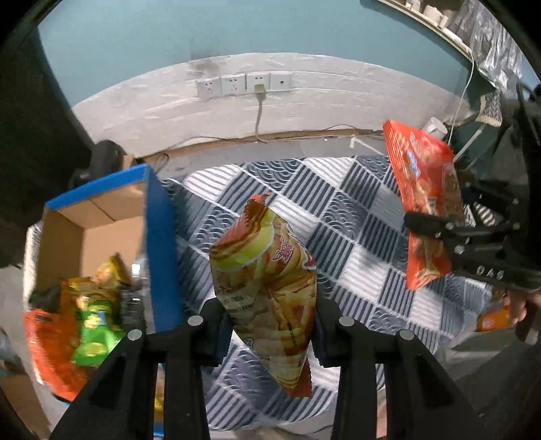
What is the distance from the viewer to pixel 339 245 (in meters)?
0.309

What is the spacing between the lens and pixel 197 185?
1.034 ft

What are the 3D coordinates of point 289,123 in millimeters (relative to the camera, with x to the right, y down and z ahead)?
(87, -442, 803)

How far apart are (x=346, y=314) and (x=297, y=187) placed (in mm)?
210

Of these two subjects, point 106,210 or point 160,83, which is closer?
point 106,210

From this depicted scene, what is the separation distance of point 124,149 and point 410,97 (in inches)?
52.56

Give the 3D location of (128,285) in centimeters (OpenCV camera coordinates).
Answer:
(-18.2, 7.5, 21.6)

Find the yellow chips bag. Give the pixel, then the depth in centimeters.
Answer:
(267,281), 8.0 centimeters

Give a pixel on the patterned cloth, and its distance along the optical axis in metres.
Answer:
(338, 217), 0.326 metres

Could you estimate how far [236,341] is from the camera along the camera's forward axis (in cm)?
22.6

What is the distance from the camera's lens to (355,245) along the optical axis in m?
0.312

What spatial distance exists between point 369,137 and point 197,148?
85.0cm

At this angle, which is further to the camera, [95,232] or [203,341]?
[95,232]

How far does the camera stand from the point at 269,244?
0.081 meters

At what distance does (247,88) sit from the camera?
0.607 m

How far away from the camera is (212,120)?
0.704 meters

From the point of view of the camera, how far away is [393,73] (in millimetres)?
571

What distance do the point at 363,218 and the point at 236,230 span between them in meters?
0.303

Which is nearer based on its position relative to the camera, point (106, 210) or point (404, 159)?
point (404, 159)

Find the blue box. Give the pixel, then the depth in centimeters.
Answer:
(159,244), 21.3 centimeters
